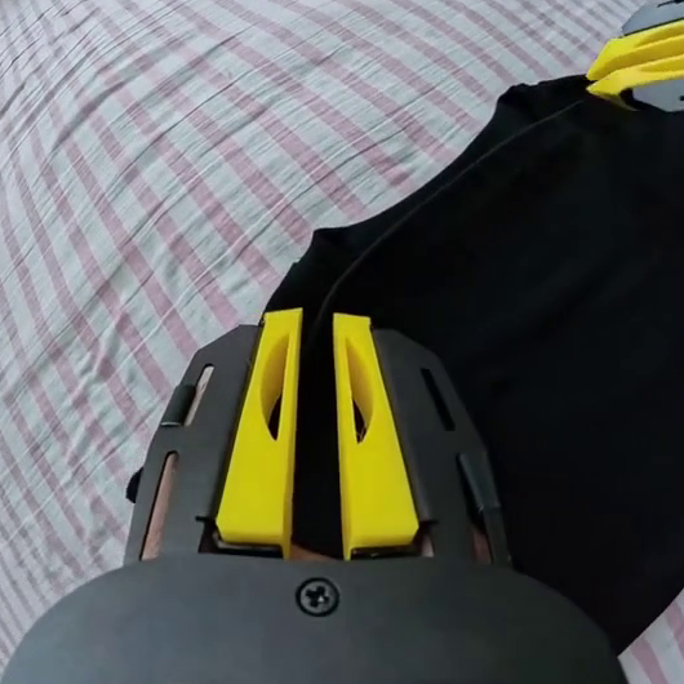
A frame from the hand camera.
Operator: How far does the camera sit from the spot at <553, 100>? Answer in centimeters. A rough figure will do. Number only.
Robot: 21
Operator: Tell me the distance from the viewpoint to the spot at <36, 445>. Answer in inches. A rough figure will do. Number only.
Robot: 9
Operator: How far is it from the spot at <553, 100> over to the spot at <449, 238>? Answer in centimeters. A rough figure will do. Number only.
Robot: 15
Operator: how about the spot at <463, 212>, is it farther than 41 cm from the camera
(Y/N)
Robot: N
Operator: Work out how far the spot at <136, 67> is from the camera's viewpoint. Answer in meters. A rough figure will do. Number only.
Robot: 0.26
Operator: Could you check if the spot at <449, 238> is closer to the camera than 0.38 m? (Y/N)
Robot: Y
